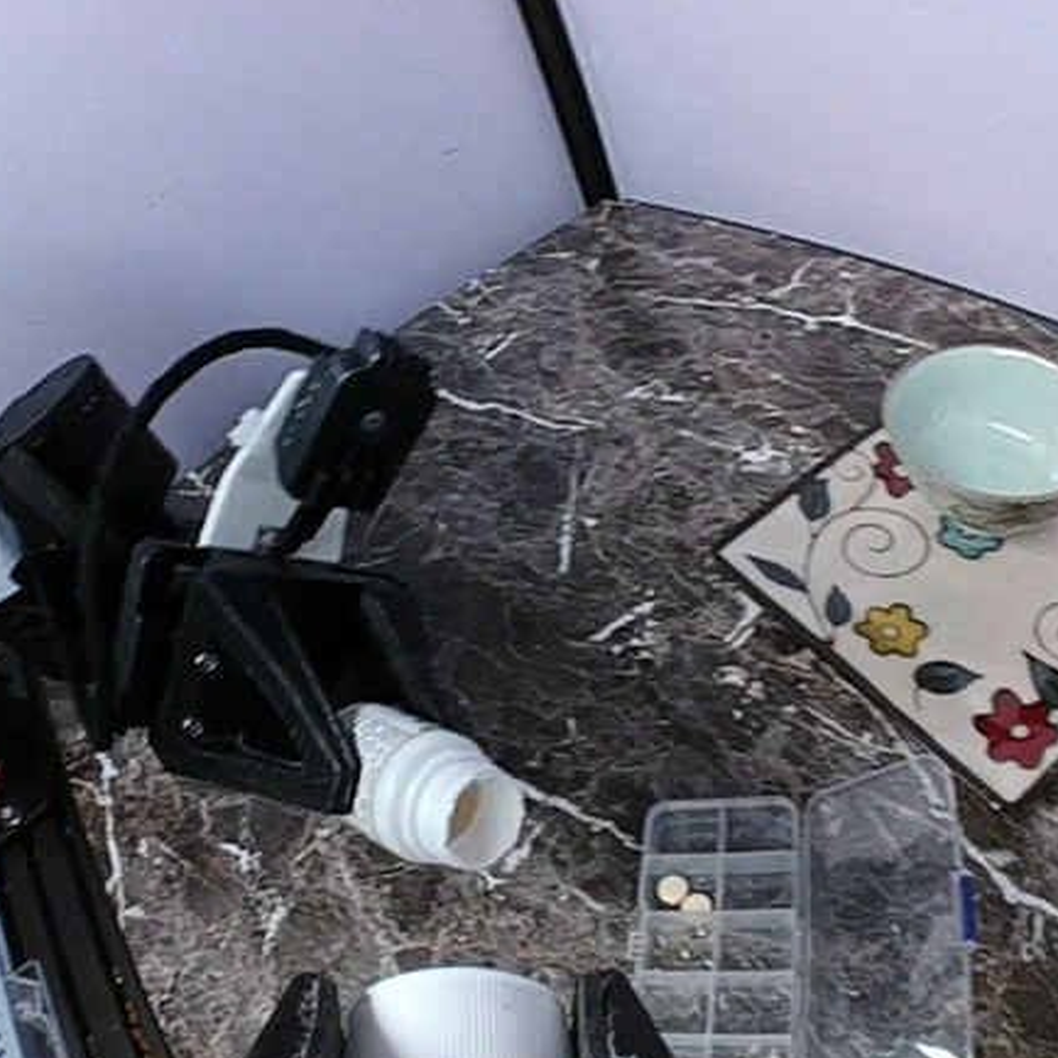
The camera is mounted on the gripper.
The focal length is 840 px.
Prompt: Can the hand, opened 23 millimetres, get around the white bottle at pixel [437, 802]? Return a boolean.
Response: false

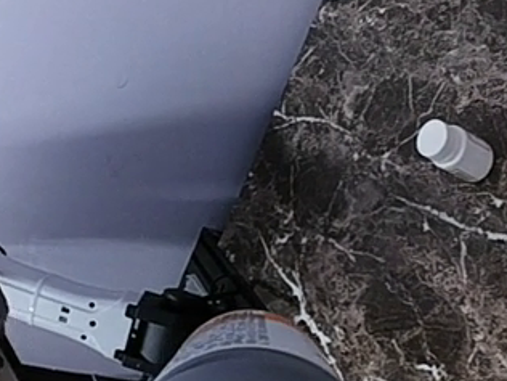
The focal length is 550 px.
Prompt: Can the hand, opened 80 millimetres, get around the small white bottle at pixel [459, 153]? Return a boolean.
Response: true

